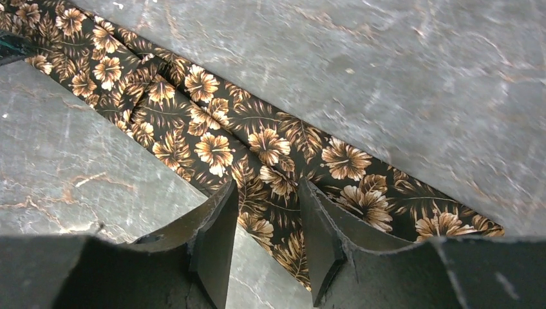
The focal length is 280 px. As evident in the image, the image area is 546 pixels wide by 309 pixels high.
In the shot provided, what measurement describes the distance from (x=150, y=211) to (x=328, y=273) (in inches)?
6.00

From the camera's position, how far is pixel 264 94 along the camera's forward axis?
0.541ft

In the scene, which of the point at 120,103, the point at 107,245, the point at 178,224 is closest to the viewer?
the point at 107,245

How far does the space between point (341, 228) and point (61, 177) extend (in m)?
0.233

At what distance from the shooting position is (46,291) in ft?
0.099

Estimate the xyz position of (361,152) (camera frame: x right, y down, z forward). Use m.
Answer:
(0.047, -0.002, 0.144)

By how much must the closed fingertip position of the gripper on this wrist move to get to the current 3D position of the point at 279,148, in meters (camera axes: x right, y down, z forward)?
(0.006, -0.021, 0.008)

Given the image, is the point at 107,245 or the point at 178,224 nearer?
the point at 107,245

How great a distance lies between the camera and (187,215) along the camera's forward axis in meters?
0.097

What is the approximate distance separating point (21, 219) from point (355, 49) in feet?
0.960

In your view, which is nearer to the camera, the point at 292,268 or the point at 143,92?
the point at 292,268

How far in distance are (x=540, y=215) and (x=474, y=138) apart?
4.2cm

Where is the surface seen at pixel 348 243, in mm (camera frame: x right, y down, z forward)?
(19, 21, 67)

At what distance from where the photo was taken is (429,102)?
0.137 m

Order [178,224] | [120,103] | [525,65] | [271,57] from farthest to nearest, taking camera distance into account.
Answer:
[120,103], [271,57], [525,65], [178,224]

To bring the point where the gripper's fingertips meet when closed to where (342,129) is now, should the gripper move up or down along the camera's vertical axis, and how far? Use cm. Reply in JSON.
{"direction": "up", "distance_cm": 3.1}

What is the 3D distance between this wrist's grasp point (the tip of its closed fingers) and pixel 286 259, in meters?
0.042

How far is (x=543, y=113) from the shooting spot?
0.122 metres

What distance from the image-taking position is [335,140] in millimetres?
149

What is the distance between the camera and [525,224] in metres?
0.122

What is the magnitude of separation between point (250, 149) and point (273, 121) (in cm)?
2.2

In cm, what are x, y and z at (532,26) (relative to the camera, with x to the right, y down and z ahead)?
(11.7, -5.8, 12.4)

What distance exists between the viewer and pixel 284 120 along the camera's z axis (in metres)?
0.158

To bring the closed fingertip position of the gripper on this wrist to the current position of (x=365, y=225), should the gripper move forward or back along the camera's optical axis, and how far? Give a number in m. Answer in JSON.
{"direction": "back", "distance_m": 0.063}

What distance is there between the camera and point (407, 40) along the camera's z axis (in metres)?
0.141

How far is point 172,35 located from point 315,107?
112mm
